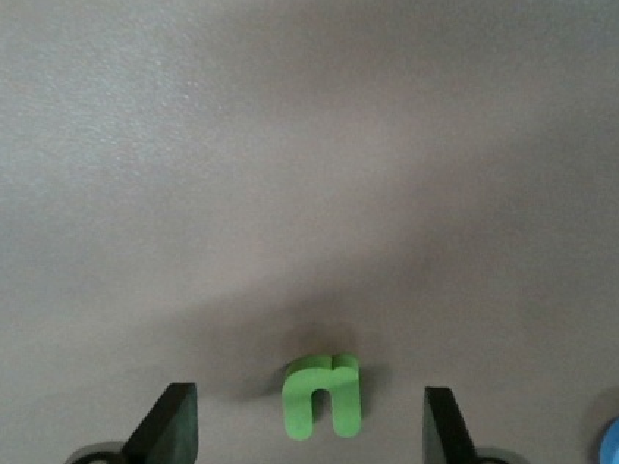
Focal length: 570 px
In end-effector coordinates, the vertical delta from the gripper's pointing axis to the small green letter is 1.3 cm up.
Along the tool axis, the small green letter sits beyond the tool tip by 0.9 cm.
